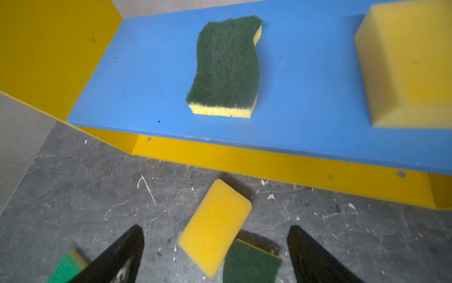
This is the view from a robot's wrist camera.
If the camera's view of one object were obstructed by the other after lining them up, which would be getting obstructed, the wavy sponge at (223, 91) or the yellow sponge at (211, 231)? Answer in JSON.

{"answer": "the yellow sponge"}

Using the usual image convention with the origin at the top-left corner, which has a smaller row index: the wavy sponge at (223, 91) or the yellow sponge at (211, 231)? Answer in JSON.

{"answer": "the wavy sponge"}

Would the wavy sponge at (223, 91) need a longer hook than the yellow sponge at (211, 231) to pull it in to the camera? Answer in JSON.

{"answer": "no"}

